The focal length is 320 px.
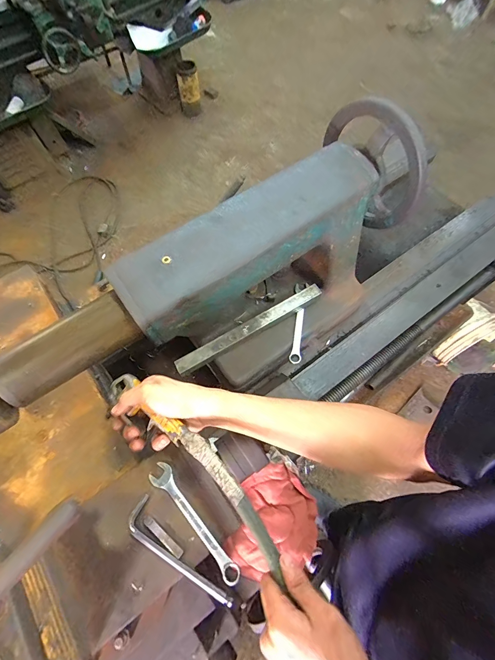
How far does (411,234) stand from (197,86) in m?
1.854

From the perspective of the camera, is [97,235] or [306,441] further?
[97,235]

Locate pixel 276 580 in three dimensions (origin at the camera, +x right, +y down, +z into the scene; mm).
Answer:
(27, 235, 299)

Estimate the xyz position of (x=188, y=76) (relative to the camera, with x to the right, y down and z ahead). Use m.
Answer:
(-0.367, -1.577, 1.979)

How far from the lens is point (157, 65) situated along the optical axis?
77.25 inches

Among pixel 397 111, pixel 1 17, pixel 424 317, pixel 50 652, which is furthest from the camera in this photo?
pixel 1 17

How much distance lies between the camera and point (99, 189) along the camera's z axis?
197.4 cm

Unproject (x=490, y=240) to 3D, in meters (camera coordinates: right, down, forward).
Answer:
(0.632, -0.234, 0.828)

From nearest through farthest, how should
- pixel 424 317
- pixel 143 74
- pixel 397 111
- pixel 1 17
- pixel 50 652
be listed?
pixel 50 652 → pixel 397 111 → pixel 424 317 → pixel 1 17 → pixel 143 74

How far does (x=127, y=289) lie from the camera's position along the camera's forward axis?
15.86 inches

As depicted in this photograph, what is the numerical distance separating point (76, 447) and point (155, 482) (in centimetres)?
19.1

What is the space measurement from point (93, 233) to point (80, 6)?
0.981m

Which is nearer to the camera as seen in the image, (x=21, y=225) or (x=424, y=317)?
(x=424, y=317)

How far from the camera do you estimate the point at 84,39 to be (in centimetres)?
155.6

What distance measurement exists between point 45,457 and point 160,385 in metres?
0.284

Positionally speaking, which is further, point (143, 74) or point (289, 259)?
point (143, 74)

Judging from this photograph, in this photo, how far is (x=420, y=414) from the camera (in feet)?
4.659

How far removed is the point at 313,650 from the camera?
0.250 m

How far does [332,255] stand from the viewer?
1.847 ft

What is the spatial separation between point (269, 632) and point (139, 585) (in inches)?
6.88

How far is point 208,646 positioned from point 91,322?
0.471 meters

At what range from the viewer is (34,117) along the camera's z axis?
1733 mm

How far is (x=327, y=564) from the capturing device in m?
0.666
